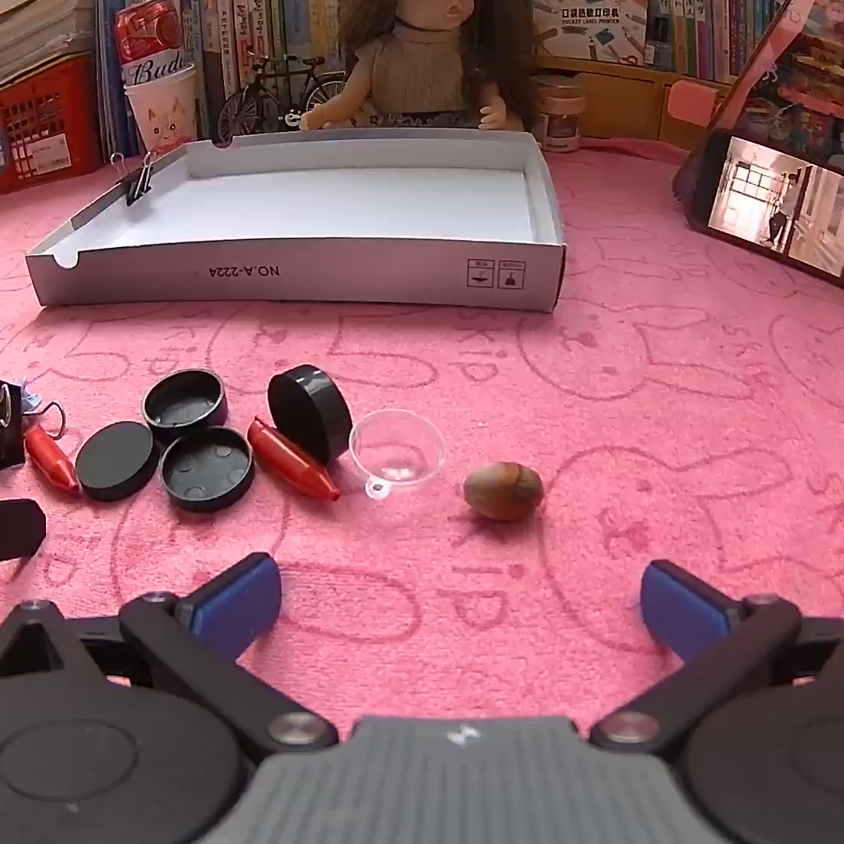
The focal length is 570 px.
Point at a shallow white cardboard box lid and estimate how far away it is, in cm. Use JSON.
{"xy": [397, 215], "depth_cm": 35.0}
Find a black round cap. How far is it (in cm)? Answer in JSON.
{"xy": [118, 460], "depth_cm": 17.7}
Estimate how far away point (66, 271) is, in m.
0.25
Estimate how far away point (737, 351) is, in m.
0.26
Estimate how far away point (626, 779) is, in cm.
4.7
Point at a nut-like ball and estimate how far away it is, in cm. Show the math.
Pixel: (504, 491)
Edges: (463, 491), (543, 491)
Apparent size = 543 - 463 = 80 px
Physical size ≈ 2.4 cm
Depth = focal length × physical size / apparent size = 570 × 2.4 / 80 = 17.1 cm
